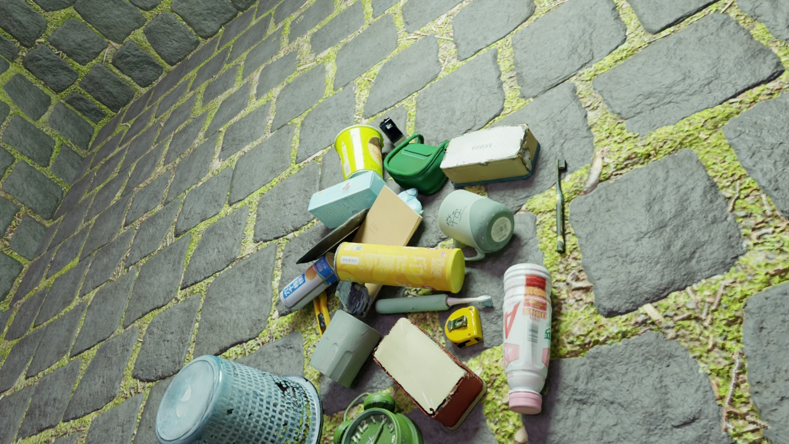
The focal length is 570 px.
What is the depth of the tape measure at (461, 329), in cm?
85.8
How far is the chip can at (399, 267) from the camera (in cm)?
94.3
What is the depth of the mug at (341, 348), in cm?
96.2
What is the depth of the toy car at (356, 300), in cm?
101.9
